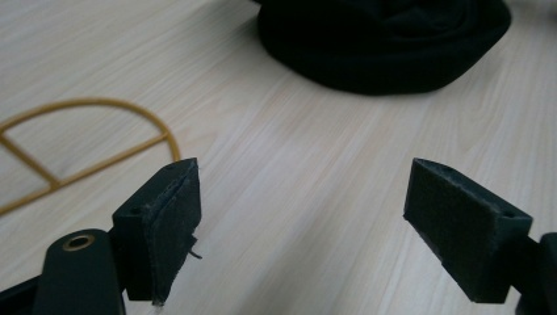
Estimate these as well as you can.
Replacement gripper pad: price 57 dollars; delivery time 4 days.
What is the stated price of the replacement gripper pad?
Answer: The stated price of the replacement gripper pad is 57 dollars.
Measure how far the surface at <493, 260> and the cap located at <384, 45> are from each other.
Answer: Around 20.3 centimeters.
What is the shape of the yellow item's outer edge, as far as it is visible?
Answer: Curved, like a circular arc
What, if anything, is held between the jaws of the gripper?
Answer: Nothing
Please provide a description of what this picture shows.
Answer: Two dark gripper jaws are open above a pale wood-grain surface, on which lie a black fabric item and a yellow curved frame with inner bars.
